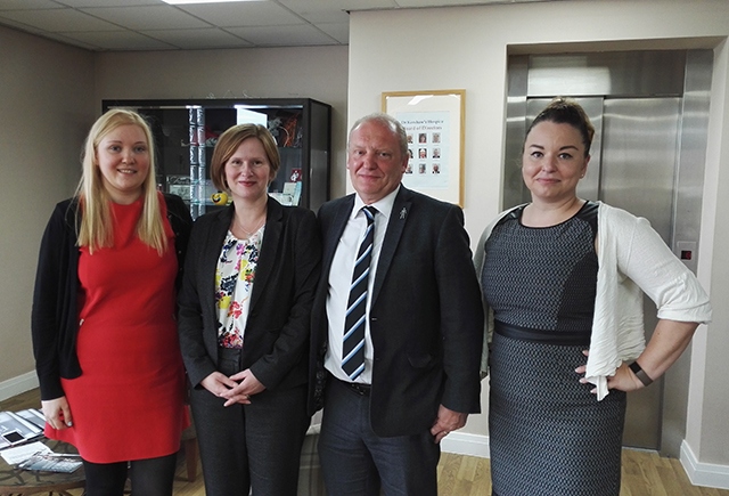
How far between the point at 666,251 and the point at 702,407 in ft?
6.80

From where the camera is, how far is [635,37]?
122 inches

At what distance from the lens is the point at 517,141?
3.58 meters

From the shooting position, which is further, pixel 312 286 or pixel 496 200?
pixel 496 200

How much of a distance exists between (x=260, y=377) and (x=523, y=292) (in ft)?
2.58

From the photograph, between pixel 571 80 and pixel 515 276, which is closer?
pixel 515 276

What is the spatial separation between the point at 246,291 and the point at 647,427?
287cm

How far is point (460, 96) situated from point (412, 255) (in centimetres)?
185

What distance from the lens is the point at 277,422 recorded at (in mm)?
1836

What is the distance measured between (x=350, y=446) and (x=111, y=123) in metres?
1.23

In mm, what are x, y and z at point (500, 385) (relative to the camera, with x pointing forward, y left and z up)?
(1733, -386, -391)

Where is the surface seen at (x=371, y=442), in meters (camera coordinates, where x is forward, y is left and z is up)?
(1.79, -0.02, -0.57)

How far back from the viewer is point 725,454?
3.19m

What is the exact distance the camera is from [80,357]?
190cm

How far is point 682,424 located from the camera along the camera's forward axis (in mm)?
3508

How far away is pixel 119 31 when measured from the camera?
13.6ft

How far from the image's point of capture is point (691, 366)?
10.9 ft

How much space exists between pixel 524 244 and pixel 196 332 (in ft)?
3.34

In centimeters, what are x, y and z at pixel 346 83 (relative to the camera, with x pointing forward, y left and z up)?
(450, 13, 121)

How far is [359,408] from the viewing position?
1.80 meters

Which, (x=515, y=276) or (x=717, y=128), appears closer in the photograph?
(x=515, y=276)
